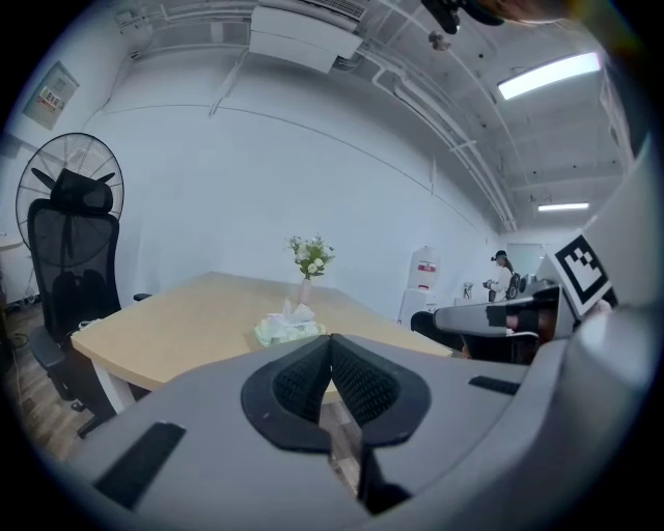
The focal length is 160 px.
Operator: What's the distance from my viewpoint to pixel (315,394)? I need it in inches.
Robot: 3.3in
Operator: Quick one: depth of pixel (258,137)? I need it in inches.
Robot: 39.4in
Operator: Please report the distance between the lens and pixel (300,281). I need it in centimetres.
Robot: 121.0cm
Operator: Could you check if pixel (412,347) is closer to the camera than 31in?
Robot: Yes
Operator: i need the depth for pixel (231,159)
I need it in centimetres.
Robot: 94.5cm
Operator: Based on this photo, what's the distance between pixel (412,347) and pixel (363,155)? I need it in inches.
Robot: 64.2in
